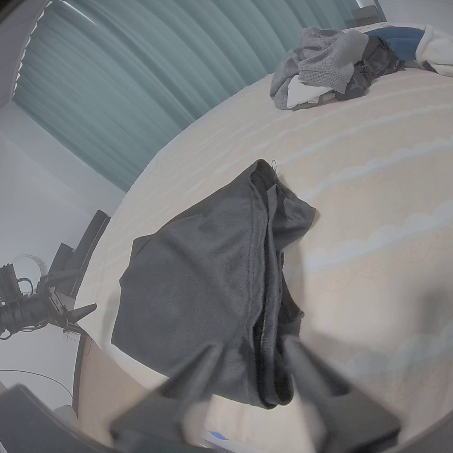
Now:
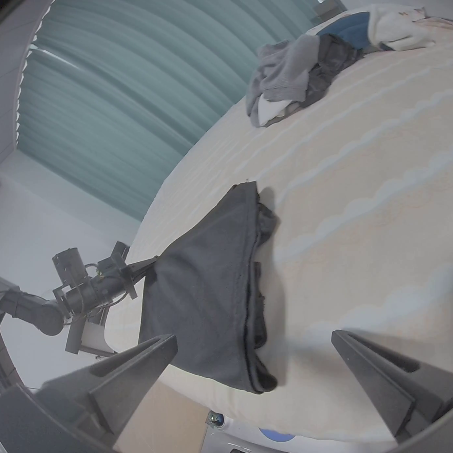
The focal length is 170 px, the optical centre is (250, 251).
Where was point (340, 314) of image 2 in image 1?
[396, 340]
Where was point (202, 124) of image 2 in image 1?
[210, 101]
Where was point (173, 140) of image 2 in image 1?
[176, 112]
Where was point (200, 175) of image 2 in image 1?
[205, 150]
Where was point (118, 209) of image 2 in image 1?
[105, 176]
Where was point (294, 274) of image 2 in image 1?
[341, 287]
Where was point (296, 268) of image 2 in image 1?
[344, 279]
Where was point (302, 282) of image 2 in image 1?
[352, 297]
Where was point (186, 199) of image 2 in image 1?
[184, 173]
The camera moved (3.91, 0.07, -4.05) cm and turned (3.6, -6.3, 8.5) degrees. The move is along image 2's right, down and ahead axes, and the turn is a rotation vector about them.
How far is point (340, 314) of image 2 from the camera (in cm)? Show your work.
Same point in image 1: (396, 340)
Lens distortion: too large to triangulate
Estimated depth: about 9.8 cm
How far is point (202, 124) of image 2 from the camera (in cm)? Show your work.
Same point in image 1: (210, 101)
Lens distortion: too large to triangulate
Estimated depth: about 131.2 cm
